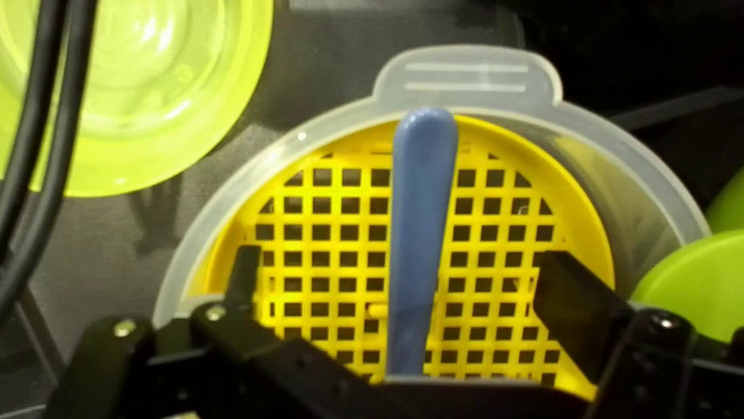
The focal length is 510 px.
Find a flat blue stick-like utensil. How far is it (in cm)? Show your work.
Location: (424, 207)
Edge pixels: (390, 241), (442, 245)
Apparent size = √((442 - 390)² + (245 - 241)²) = 52 px
Physical size ≈ 1.6 cm
Depth = focal length × physical size / apparent size = 510 × 1.6 / 52 = 15.7 cm
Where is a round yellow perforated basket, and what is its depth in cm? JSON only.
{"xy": [323, 241], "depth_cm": 20.0}
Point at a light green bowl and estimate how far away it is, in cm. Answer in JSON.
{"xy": [162, 151], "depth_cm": 18.3}
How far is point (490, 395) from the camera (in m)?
0.093
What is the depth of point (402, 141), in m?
0.138
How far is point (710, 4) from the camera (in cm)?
14.7
